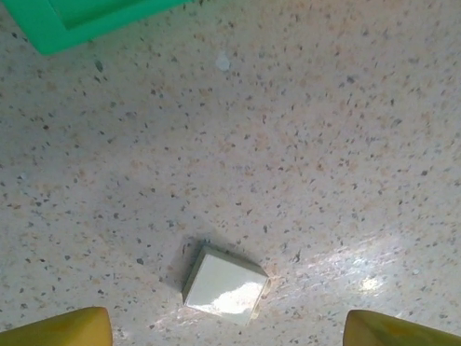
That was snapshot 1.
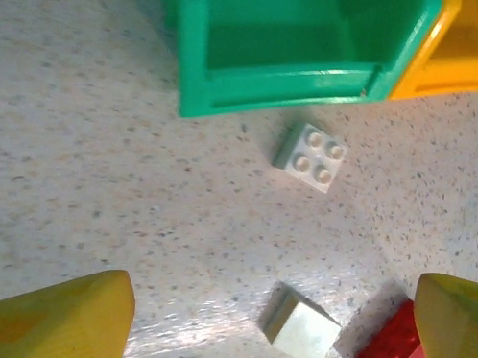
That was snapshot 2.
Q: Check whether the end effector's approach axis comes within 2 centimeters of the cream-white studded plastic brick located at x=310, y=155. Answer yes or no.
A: No
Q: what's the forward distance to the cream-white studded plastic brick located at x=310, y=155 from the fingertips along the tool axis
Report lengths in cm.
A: Roughly 13.0 centimeters
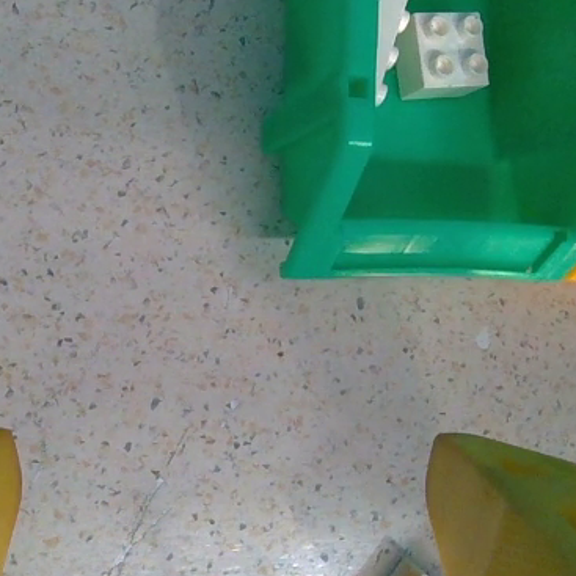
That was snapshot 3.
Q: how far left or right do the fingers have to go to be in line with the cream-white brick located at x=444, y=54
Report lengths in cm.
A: Right: 9.0 centimeters
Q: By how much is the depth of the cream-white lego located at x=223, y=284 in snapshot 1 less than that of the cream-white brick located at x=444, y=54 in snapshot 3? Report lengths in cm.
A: 5.4 centimeters
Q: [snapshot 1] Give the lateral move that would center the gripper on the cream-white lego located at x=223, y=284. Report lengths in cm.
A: Left: 0.2 centimeters
